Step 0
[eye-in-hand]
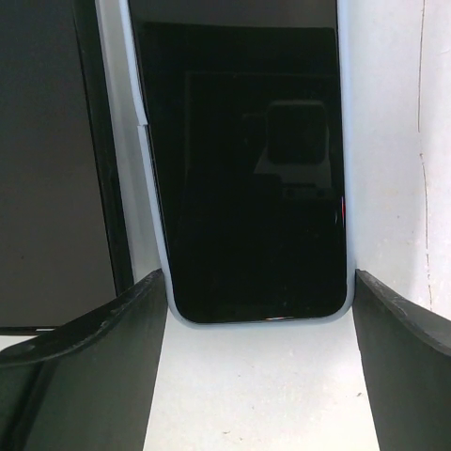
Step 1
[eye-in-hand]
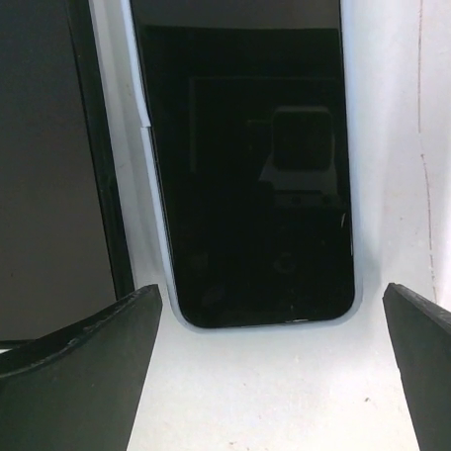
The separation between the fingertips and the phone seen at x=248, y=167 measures 5 cm.
